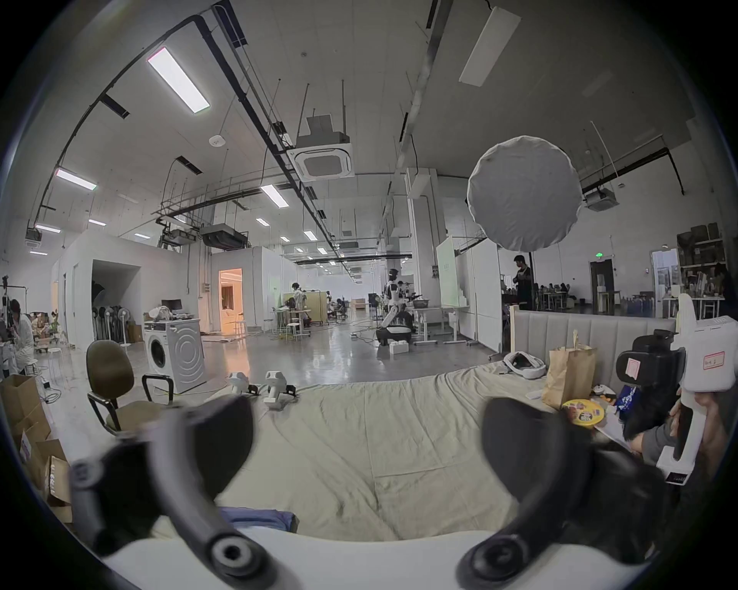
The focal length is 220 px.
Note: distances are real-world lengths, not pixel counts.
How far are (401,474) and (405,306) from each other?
13.546 feet

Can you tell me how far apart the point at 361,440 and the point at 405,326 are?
3.981 metres

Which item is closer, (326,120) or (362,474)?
(362,474)

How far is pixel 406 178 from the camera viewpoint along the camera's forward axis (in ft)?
20.728

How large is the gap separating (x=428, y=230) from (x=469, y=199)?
5.415 metres

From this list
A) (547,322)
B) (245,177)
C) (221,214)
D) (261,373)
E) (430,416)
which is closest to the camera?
(430,416)

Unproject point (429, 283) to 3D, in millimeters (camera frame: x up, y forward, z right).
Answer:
(356, 6215, 1784)

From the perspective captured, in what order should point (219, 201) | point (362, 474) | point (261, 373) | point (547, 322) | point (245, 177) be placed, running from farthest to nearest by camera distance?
point (245, 177)
point (219, 201)
point (261, 373)
point (547, 322)
point (362, 474)

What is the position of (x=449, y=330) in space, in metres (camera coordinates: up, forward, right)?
(-0.878, 5.181, 2.027)

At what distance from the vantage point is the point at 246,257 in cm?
678.0

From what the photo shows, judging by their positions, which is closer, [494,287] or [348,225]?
[494,287]

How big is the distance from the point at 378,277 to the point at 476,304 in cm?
424.6

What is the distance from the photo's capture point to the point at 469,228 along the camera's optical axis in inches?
263.71

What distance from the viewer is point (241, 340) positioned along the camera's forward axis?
216.13 inches

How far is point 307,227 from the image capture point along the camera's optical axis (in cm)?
763.4

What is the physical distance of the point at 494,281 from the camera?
9.472ft

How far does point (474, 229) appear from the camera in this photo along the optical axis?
6.697 m

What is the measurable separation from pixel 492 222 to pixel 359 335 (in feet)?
15.203

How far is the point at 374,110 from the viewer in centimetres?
385.8

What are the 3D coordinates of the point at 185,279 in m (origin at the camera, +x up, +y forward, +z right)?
(0.541, 5.673, -6.187)

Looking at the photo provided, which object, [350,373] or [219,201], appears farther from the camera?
[219,201]

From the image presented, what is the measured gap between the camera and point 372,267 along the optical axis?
24.761 ft

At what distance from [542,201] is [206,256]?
8795 millimetres
